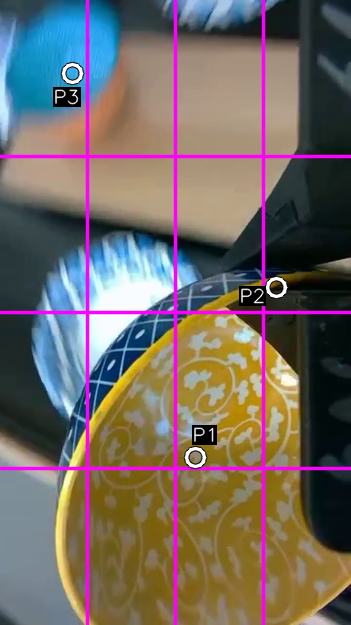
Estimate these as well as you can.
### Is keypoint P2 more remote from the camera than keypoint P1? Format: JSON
{"estimate": false}

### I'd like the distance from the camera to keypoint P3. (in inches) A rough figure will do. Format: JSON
{"estimate_in": 11}

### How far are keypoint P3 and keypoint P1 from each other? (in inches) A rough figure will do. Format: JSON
{"estimate_in": 13}

